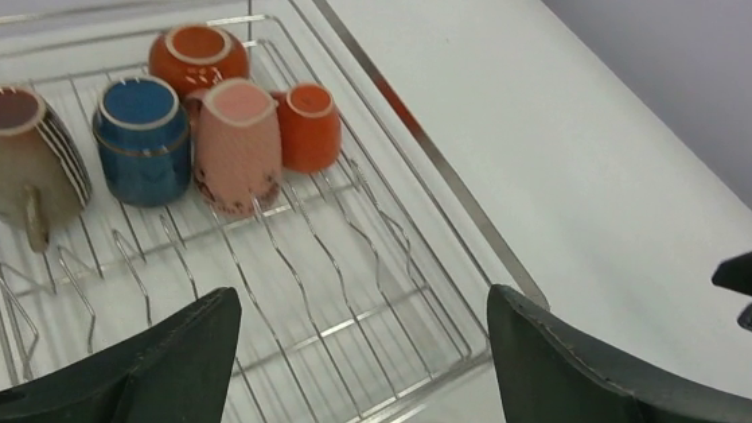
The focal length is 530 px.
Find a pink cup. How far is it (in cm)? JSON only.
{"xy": [236, 127], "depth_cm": 34.6}
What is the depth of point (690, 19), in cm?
64.1
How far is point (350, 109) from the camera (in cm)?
53.8
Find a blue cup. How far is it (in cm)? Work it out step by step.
Location: (140, 117)
Edge pixels: (129, 79), (160, 205)
Size in pixels = sqrt((160 - 129)^2 + (205 - 79)^2) = 130 px
Physical size: about 9.1 cm
Distance = focal length * physical size / size in pixels = 530 * 9.1 / 130 = 37.1 cm
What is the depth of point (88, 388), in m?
0.078
